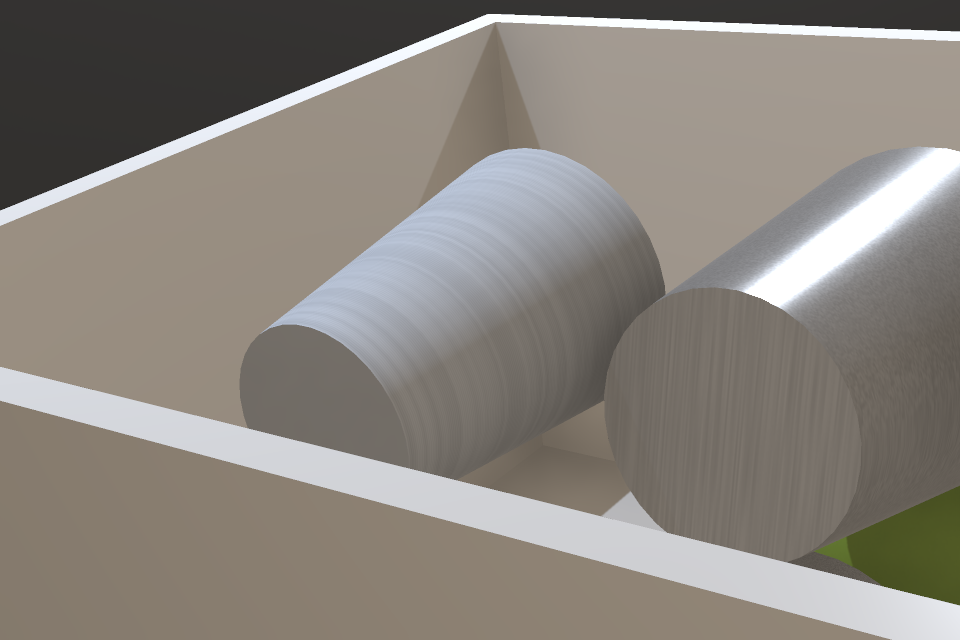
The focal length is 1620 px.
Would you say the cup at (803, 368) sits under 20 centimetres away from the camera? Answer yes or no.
no
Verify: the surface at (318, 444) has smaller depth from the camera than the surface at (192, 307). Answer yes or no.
yes
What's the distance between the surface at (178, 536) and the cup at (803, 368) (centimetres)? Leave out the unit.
13
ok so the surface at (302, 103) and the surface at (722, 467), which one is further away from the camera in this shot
surface at (302, 103)
